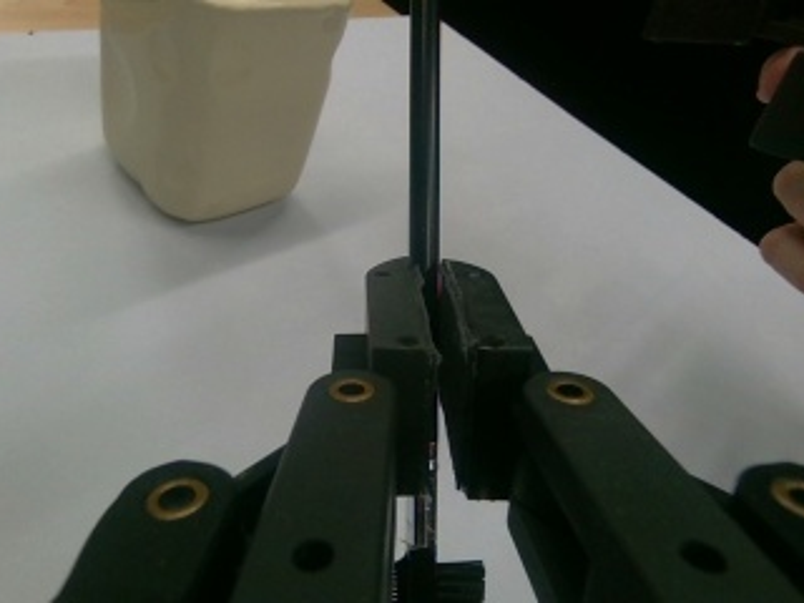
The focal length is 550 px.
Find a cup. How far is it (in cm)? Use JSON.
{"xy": [214, 101], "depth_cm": 21.0}
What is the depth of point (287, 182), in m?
0.281
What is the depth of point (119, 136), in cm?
25.1
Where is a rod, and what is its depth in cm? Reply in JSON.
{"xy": [423, 126], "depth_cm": 9.2}
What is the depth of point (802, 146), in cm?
17.4
